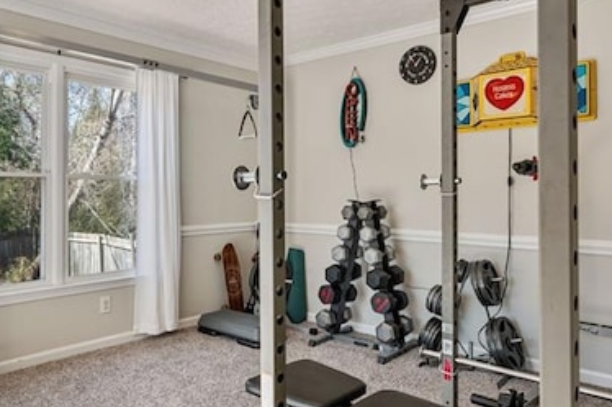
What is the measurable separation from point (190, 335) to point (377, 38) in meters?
2.91

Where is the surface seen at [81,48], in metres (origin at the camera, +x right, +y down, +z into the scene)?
(-1.41, -0.97, 2.99)

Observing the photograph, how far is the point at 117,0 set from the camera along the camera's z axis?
10.7 feet

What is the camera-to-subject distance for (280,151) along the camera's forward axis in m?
1.28

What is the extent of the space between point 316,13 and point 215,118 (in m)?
1.41

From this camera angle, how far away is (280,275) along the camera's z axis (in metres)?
1.30

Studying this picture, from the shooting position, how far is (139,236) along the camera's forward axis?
12.8ft

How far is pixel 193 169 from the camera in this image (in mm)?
4391

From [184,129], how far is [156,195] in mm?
708

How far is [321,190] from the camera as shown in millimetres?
4698

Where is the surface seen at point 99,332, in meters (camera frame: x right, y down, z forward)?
(-1.58, 0.98, 3.77)

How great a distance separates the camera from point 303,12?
12.0ft

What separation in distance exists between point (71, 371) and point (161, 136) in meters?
1.82

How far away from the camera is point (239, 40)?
4271 mm

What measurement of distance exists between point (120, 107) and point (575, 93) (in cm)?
369

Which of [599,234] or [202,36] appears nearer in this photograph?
[599,234]

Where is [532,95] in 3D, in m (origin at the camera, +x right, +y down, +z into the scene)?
(1.53, -0.74, 3.55)

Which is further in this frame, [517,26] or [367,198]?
[367,198]

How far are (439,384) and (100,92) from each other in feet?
10.4

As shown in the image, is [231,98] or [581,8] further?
[231,98]

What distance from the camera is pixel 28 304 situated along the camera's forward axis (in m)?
3.36
